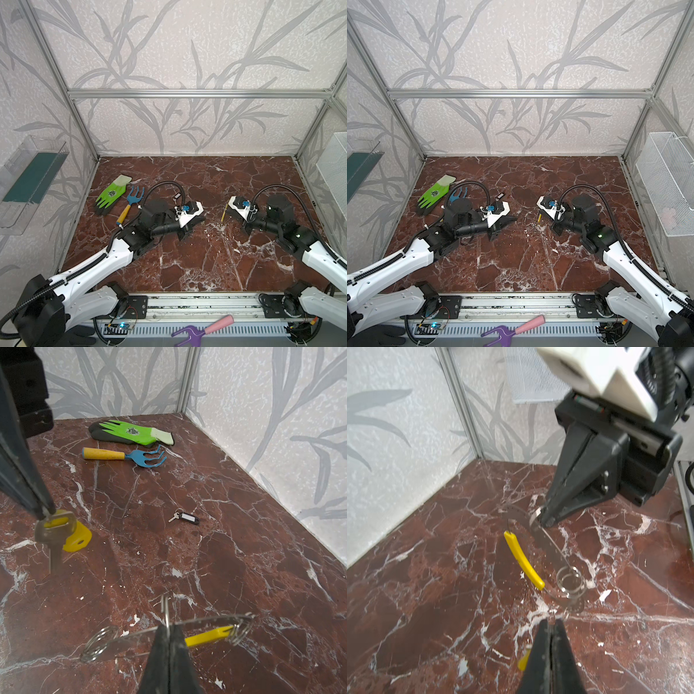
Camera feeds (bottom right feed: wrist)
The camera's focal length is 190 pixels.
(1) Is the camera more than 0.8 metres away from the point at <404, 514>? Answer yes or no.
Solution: no
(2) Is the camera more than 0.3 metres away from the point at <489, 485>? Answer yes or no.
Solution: yes
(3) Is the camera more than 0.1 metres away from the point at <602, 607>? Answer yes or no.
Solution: yes
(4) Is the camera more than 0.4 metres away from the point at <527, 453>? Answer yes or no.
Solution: yes
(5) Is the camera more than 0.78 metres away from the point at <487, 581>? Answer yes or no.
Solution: no
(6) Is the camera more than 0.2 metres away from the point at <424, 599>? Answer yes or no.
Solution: yes
